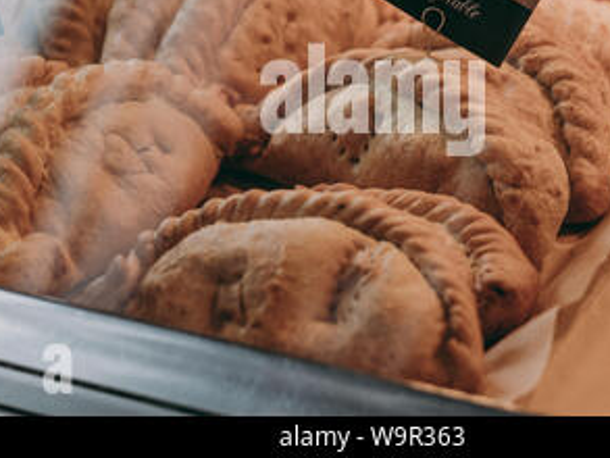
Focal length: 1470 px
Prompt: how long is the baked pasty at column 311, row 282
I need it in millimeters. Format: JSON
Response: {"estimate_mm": 175}

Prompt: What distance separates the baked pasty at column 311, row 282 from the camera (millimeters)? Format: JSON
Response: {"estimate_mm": 712}

